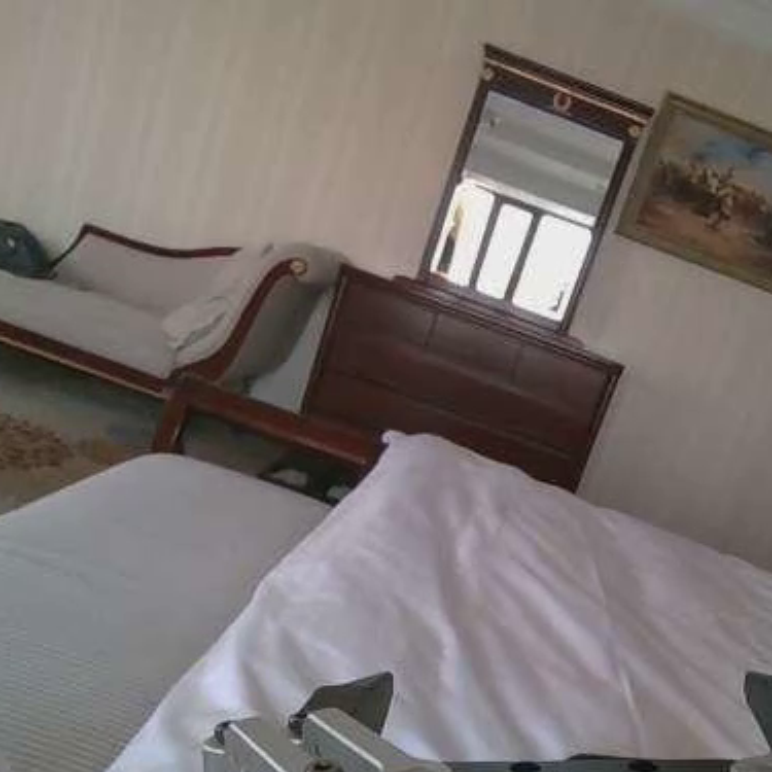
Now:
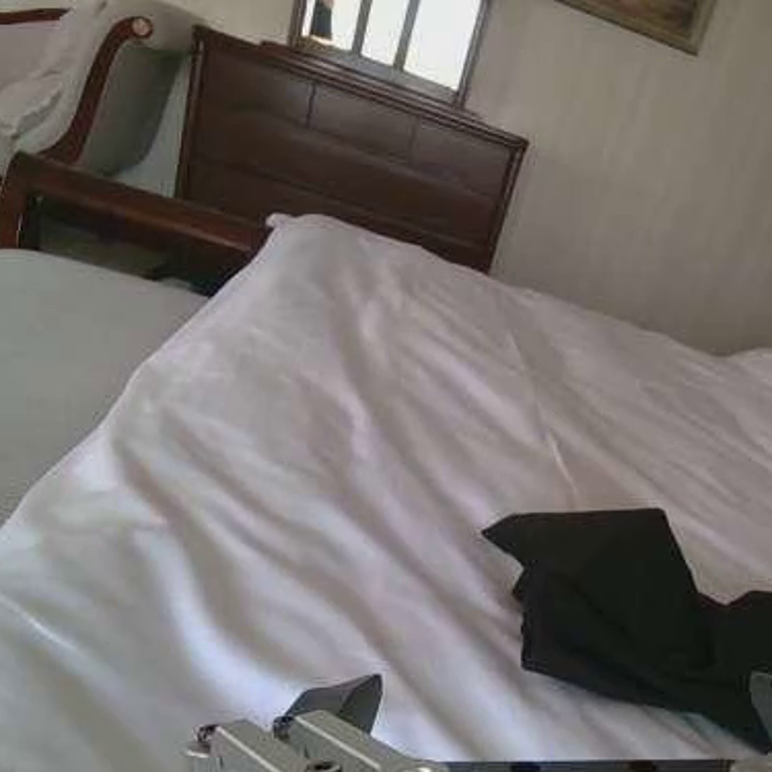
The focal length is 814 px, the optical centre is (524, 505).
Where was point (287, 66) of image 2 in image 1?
[413, 298]
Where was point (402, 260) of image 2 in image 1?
[499, 482]
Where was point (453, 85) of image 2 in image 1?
[558, 316]
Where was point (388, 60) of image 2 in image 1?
[499, 294]
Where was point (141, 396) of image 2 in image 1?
[264, 614]
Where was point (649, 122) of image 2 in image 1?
[738, 352]
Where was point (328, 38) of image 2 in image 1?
[450, 274]
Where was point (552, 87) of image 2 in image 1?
[648, 320]
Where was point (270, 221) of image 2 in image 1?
[385, 437]
